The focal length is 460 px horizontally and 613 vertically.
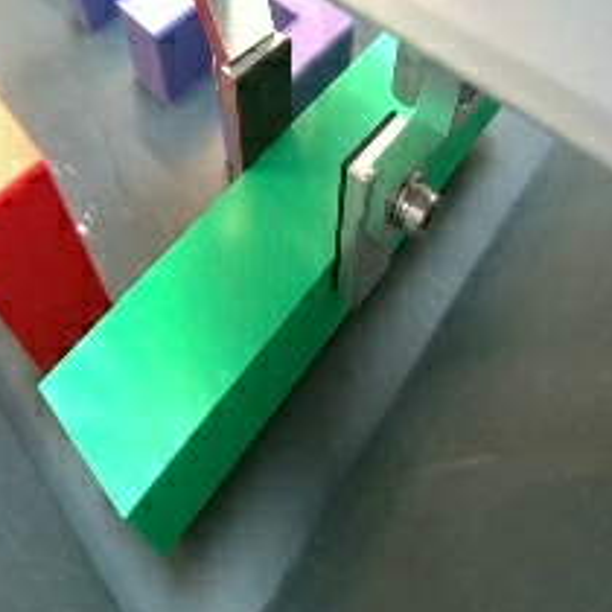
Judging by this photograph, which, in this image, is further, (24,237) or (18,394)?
(18,394)

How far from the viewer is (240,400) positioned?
127mm

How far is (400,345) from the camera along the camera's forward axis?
0.174m

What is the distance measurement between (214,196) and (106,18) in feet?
0.421

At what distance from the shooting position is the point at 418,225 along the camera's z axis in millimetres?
122

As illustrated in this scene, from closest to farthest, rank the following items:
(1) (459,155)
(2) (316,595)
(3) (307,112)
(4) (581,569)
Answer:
(4) (581,569), (2) (316,595), (3) (307,112), (1) (459,155)

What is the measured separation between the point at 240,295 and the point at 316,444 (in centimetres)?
5.1

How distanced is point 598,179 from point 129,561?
0.187 metres

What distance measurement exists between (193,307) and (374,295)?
0.080m

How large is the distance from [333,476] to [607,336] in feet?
0.276

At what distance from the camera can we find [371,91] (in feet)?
0.552

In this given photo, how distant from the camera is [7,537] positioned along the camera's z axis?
0.124 m

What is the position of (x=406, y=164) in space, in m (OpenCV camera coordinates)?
(0.026, -0.027, 0.119)

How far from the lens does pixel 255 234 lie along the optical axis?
5.56 inches

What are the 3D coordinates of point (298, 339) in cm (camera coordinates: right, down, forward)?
(-0.2, 0.8, 14.0)

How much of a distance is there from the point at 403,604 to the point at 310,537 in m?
0.045

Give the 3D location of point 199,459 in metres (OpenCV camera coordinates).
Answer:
(-0.029, 0.031, 0.122)

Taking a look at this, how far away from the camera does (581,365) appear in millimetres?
116

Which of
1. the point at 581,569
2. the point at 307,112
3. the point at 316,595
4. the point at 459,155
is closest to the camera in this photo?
the point at 581,569

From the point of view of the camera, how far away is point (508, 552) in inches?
3.78

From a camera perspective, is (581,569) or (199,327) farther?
(199,327)

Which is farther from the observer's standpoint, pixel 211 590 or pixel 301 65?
pixel 301 65

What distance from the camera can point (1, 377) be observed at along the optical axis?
167 millimetres
